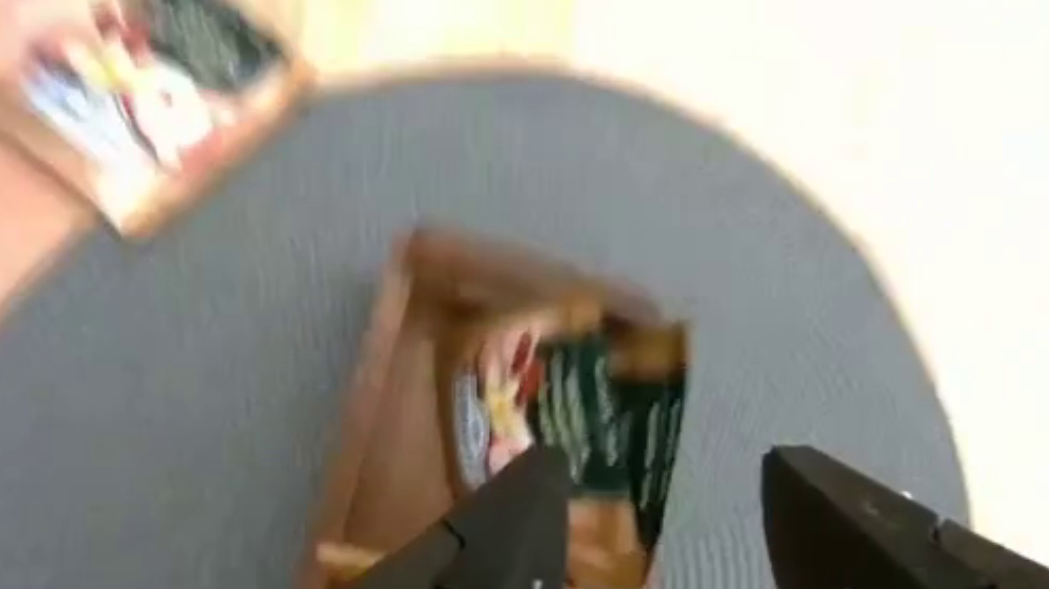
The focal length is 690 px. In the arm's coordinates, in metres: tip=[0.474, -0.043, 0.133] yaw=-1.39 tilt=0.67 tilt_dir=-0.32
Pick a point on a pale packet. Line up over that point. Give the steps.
Pale packet: pixel (564, 412)
Where the gripper would land: (489, 474)
Error right in the image ≈ 0.006 m
Error up in the image ≈ 0.014 m
Image right, in the arm's axes = (cos(yaw), sin(yaw)) = (cos(-1.39), sin(-1.39)) = (0.180, -0.984)
Image up, in the arm's axes = (-sin(yaw), cos(yaw)) = (0.984, 0.180)
Move = error right × image right + error up × image up = 0.006 × (0.180, -0.984) + 0.014 × (0.984, 0.180) = (0.015, -0.003) m
New position = tip + move = (0.474, -0.043) + (0.015, -0.003) = (0.489, -0.046) m
Length of the move = √(0.015² + (-0.003)²) = 0.015 m
Lined up to begin with (within 0.02 m)? 0.015 < 0.02, so yes
